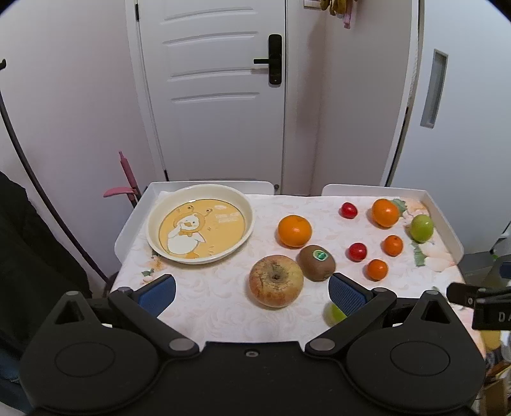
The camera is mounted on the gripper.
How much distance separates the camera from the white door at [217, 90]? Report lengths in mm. 1101 mm.
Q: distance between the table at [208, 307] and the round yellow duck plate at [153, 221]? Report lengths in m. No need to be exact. 0.20 m.
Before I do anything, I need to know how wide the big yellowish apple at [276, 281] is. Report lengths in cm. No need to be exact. 7 cm.
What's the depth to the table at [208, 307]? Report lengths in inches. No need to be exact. 13 in.
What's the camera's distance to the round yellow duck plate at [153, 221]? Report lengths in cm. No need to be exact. 42 cm.
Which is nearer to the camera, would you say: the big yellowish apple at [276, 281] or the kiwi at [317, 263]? The big yellowish apple.
